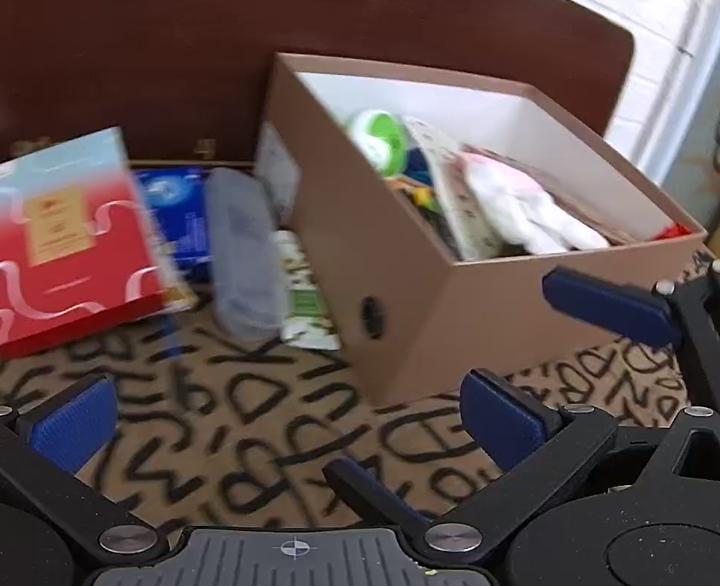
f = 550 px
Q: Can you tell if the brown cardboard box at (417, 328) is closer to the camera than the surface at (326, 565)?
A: No
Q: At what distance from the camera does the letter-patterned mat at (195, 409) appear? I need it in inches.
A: Approximately 11.5 inches
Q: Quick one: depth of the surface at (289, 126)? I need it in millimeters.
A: Approximately 417 millimeters
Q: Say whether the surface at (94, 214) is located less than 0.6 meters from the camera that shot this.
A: Yes
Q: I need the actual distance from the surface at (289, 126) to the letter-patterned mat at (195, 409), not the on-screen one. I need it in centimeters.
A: Approximately 23.4 centimeters
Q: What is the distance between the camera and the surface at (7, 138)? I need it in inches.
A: Approximately 14.5 inches
